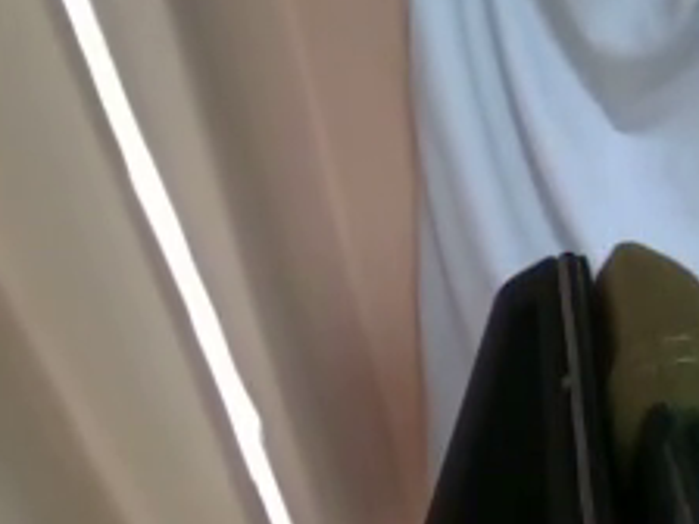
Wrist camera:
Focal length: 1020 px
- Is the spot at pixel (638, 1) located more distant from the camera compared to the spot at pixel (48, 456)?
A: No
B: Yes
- A: No
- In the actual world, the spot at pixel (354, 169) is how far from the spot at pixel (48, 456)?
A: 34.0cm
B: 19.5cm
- A: 34.0cm
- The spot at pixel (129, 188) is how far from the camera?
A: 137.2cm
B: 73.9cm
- B: 73.9cm
